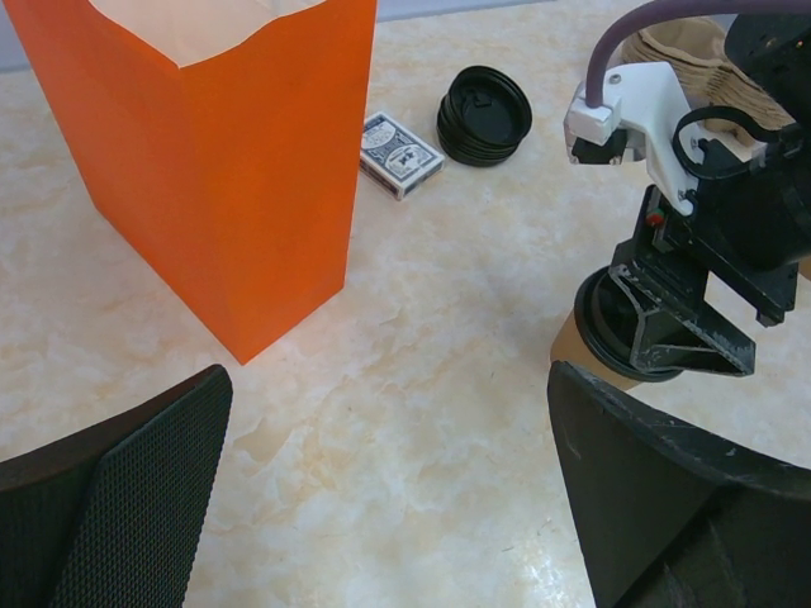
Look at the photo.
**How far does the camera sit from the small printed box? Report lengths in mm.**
537

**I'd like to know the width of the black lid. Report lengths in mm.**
89

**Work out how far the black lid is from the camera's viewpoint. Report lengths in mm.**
557

